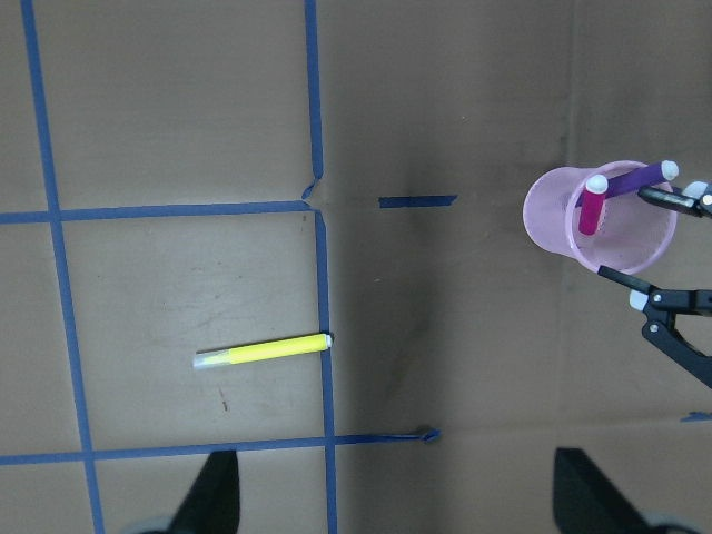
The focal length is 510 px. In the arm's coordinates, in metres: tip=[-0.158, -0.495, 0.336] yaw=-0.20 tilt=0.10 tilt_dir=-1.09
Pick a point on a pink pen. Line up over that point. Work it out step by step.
Pink pen: at (596, 184)
Where the gripper would land: (350, 265)
Error right in the image: about 0.178 m
Error up in the image: about 0.078 m
Image right, in the arm's axes = (cos(yaw), sin(yaw)) = (cos(-0.20), sin(-0.20)) = (0.980, -0.199)
Image up, in the arm's axes = (-sin(yaw), cos(yaw)) = (0.199, 0.980)
Move = error right * image right + error up * image up = 0.178 * (0.980, -0.199) + 0.078 * (0.199, 0.980) = (0.190, 0.041) m
Target = tip + move = (-0.158, -0.495) + (0.190, 0.041) = (0.032, -0.454) m
Length of the move = sqrt(0.190^2 + 0.041^2) = 0.194 m
Lined up to begin with (within 0.02 m)? 0.194 >= 0.02, so no
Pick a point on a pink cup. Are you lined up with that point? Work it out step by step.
Pink cup: at (636, 230)
Where the gripper would land: (350, 265)
Error right in the image: about 0.243 m
Error up in the image: about 0.037 m
Image right, in the arm's axes = (cos(yaw), sin(yaw)) = (cos(-0.20), sin(-0.20)) = (0.980, -0.199)
Image up, in the arm's axes = (-sin(yaw), cos(yaw)) = (0.199, 0.980)
Move = error right * image right + error up * image up = 0.243 * (0.980, -0.199) + 0.037 * (0.199, 0.980) = (0.246, -0.012) m
Target = tip + move = (-0.158, -0.495) + (0.246, -0.012) = (0.088, -0.507) m
Length of the move = sqrt(0.246^2 + (-0.012)^2) = 0.246 m
Lined up (within 0.02 m)? 0.246 >= 0.02, so no
